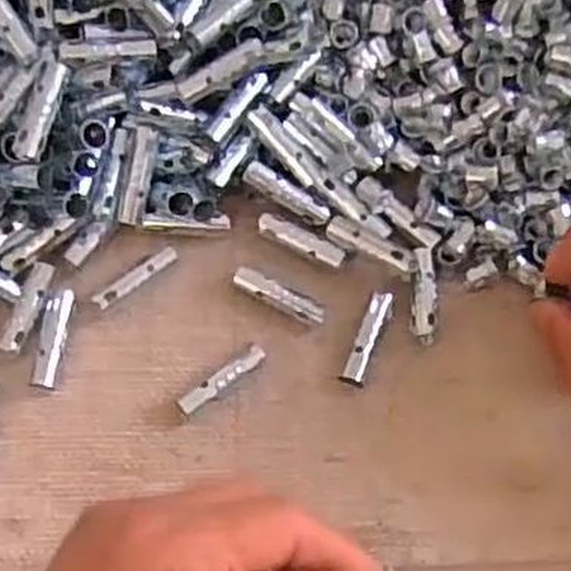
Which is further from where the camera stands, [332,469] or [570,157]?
[570,157]

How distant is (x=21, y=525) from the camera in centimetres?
30.5

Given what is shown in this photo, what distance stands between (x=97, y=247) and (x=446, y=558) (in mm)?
179

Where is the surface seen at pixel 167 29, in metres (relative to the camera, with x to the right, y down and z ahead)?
(-0.047, -0.102, 0.339)

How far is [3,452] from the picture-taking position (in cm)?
31.5

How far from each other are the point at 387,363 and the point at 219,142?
0.11 metres

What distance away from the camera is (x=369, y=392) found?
329mm

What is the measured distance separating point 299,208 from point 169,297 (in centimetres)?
6.5

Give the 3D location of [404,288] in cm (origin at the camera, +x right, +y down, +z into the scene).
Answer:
(4.8, 0.1, 34.0)

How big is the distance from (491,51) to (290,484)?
190 mm

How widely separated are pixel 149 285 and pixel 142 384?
41 millimetres

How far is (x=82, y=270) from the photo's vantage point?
339mm

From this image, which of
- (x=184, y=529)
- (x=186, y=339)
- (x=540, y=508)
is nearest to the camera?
(x=184, y=529)

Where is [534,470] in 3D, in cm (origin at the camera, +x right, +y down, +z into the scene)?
(9.1, 6.8, 30.7)

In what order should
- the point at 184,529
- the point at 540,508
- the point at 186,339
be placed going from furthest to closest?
the point at 186,339
the point at 540,508
the point at 184,529

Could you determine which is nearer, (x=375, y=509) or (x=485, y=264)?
(x=375, y=509)

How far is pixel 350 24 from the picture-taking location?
1.175 ft

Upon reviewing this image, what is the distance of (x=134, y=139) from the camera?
33.8 cm

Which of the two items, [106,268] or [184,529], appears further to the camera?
[106,268]

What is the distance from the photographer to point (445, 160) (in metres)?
0.35

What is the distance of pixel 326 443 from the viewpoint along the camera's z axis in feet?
1.04

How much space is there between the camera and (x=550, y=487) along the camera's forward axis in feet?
0.99

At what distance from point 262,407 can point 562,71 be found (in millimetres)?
179
